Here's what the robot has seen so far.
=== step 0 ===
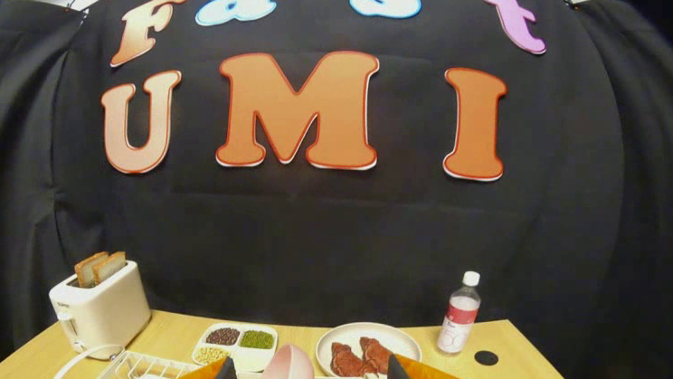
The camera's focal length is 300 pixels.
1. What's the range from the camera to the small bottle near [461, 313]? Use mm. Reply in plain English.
The photo places the small bottle near [461, 313] at a depth of 442 millimetres.
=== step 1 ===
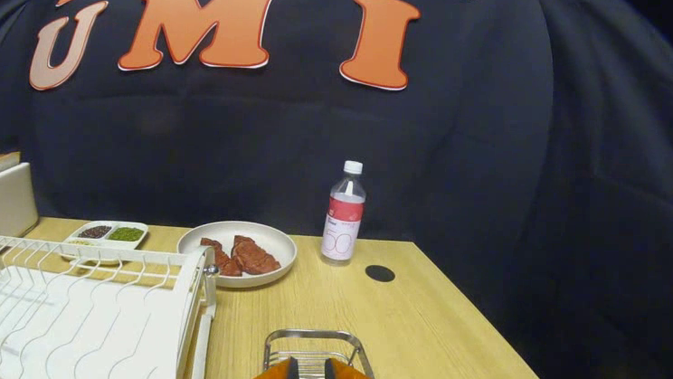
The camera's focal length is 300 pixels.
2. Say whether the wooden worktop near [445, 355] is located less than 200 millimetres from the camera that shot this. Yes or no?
No
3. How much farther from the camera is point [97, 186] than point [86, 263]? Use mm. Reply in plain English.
The depth gap between point [86, 263] and the farther point [97, 186] is 223 millimetres.
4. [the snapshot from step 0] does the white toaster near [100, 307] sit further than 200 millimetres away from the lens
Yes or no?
Yes
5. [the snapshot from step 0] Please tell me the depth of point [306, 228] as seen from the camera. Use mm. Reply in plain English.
The depth of point [306, 228] is 629 millimetres.
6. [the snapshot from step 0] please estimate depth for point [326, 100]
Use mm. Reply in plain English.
Point [326, 100] has a depth from the camera of 610 millimetres.
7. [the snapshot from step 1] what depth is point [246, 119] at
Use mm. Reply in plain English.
Point [246, 119] appears at a camera distance of 570 millimetres.
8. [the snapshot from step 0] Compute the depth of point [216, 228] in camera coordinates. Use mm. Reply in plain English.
The distance from the camera to point [216, 228] comes out to 635 millimetres.
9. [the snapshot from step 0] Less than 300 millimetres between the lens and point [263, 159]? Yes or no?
No
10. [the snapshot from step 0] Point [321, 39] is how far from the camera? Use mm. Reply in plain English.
From the look of it, point [321, 39] is 605 millimetres from the camera.
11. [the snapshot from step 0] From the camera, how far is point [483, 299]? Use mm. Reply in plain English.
The camera depth at point [483, 299] is 630 millimetres.
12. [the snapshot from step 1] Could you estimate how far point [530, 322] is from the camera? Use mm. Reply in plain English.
The depth of point [530, 322] is 541 millimetres.
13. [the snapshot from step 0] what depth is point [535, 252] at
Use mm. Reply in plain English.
Measured from the camera, point [535, 252] is 619 millimetres away.
